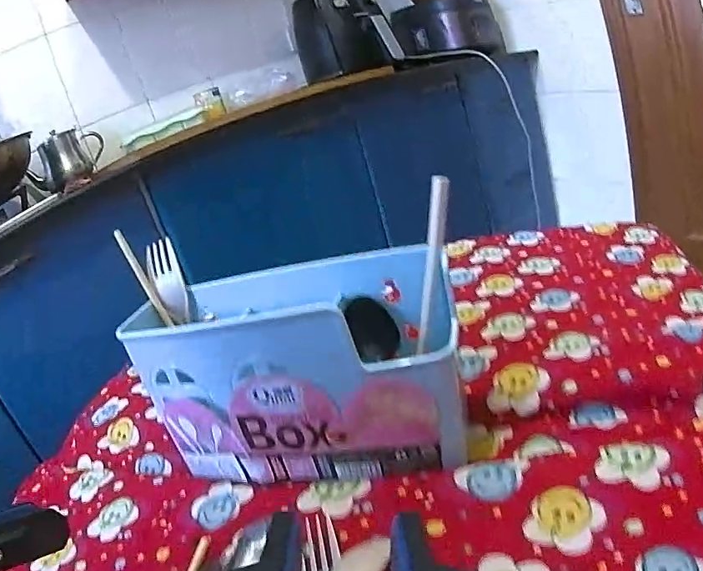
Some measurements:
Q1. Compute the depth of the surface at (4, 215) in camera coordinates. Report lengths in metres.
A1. roughly 0.867 m

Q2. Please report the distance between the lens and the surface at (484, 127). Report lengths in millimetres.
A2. roughly 1347 mm

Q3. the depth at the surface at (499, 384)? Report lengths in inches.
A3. roughly 12.3 in

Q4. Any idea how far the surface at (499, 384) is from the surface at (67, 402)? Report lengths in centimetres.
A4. roughly 72.8 cm

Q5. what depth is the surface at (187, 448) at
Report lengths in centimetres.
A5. roughly 30.2 cm

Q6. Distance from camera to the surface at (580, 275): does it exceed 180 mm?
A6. yes

